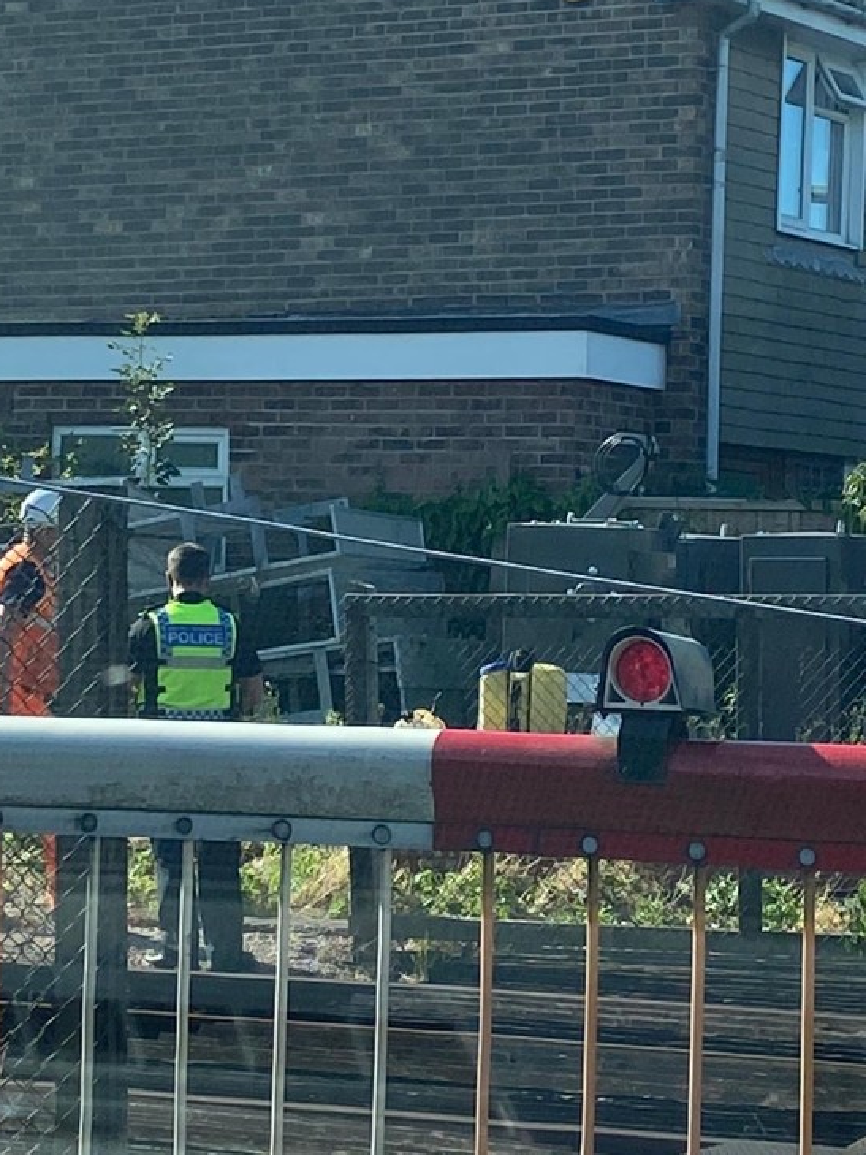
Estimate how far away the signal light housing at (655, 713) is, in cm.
398.2
